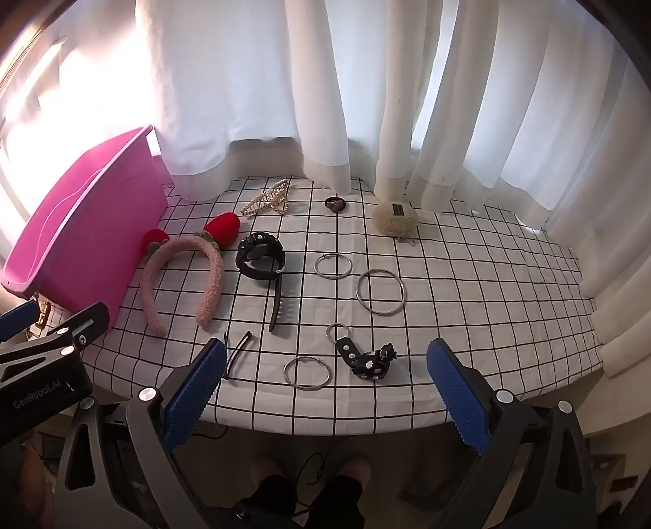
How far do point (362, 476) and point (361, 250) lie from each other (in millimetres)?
843

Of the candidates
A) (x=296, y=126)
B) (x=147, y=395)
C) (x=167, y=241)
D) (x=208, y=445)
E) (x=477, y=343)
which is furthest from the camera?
(x=208, y=445)

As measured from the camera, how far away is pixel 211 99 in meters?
0.30

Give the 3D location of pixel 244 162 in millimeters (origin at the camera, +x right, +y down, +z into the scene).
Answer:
(-169, -237, 456)

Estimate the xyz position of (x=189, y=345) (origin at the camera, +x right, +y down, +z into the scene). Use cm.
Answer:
(-18.5, 9.1, 29.2)

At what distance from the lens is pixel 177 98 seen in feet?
0.85

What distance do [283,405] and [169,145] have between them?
0.45 m

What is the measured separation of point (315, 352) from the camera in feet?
0.97

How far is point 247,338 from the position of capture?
0.988ft

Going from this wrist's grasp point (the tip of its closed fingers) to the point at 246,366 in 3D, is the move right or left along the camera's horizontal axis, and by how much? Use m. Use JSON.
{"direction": "left", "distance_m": 0.100}

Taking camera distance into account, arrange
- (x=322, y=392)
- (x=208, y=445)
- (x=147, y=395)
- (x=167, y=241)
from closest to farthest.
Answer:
(x=147, y=395) < (x=322, y=392) < (x=167, y=241) < (x=208, y=445)

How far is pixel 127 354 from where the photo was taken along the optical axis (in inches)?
10.73

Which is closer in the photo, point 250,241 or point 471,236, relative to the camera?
point 250,241

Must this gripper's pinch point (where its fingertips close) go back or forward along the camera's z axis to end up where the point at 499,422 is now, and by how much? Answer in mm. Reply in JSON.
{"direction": "back", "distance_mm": 76}

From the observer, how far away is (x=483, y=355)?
29.1 cm

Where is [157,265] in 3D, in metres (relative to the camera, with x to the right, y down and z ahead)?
(-0.275, -0.019, 0.338)

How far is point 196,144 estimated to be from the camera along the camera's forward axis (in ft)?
1.14

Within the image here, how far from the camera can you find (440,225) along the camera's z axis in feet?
1.38

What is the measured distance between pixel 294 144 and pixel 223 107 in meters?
0.16

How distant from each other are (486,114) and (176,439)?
51.6cm

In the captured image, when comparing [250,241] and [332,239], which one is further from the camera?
[332,239]

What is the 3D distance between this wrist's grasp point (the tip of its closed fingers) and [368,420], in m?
0.18

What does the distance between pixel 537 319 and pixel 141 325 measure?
65.1cm

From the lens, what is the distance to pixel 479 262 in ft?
1.24

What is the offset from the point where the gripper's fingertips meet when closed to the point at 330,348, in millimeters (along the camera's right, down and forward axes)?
(3, 51, 171)

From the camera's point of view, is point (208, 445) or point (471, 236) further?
point (208, 445)

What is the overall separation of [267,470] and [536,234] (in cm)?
114.0
